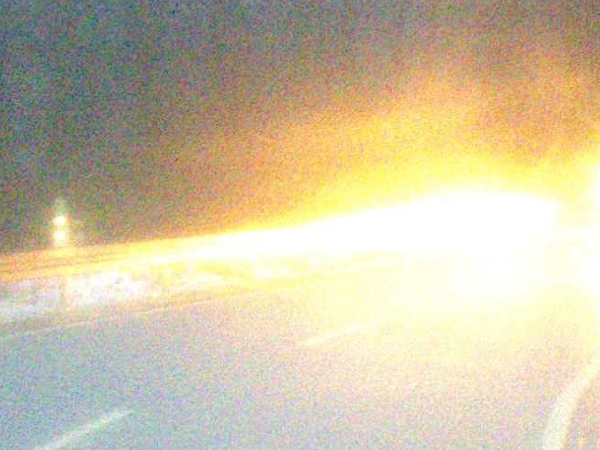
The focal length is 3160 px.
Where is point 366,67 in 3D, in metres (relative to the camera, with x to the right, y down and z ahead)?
(1.27, -3.00, 60.70)

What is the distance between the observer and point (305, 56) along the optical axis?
57.0 m

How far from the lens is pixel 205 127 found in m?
53.6

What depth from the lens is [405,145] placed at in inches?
2404

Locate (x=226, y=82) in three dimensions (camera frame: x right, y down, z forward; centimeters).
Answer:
(-133, -254, 5675)

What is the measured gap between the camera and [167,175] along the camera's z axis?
50.8 m

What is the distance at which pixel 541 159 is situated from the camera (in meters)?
71.7

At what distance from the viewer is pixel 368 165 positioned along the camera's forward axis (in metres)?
60.5

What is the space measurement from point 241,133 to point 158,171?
6.50 metres

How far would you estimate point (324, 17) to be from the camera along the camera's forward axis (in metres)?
61.5

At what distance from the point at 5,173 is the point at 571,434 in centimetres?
2600

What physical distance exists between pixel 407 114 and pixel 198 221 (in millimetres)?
11498

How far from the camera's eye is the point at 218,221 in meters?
50.5

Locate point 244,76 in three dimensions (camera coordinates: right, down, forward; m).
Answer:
(-1.00, -2.65, 56.81)

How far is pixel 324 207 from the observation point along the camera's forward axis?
5810cm
